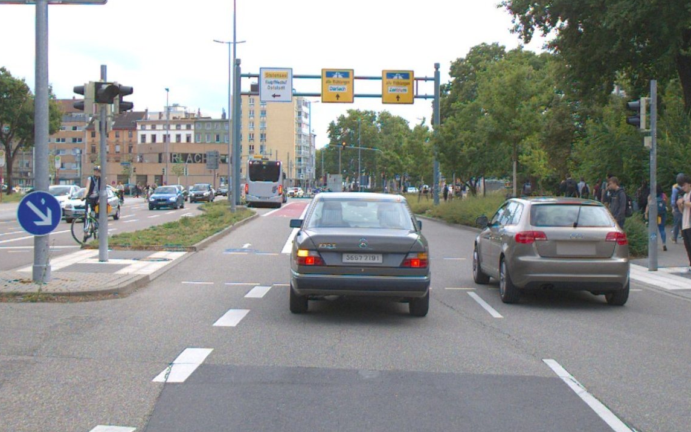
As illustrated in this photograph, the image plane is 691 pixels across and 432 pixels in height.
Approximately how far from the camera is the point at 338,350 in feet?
29.7

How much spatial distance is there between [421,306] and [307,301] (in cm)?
134

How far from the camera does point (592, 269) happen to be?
1250 centimetres

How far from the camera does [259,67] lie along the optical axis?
168 ft

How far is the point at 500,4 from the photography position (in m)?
42.9

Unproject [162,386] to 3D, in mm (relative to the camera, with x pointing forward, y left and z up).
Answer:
(7255, 1349, -1191)

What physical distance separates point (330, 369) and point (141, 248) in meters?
13.5

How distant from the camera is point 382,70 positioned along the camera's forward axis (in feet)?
172

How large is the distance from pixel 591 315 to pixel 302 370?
5316 millimetres

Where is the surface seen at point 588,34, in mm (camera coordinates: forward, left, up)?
(41072, -10333, 7349)

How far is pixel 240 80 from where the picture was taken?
169ft

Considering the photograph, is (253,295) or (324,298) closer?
(324,298)

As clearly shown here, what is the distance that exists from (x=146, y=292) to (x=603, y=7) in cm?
3113

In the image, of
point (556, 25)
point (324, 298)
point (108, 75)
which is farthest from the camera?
point (556, 25)

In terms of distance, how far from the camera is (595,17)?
136 feet

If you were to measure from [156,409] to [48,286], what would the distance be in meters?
6.94

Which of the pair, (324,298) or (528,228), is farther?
(528,228)

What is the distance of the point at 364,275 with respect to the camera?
10587 millimetres

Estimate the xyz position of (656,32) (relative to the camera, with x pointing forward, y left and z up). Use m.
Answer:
(39.87, -12.88, 7.22)

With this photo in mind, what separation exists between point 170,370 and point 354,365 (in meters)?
1.52

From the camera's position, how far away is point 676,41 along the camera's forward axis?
120 feet

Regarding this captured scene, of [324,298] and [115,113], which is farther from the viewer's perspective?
[115,113]

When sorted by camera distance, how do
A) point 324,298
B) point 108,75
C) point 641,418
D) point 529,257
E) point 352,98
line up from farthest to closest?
point 352,98 > point 108,75 > point 529,257 > point 324,298 > point 641,418
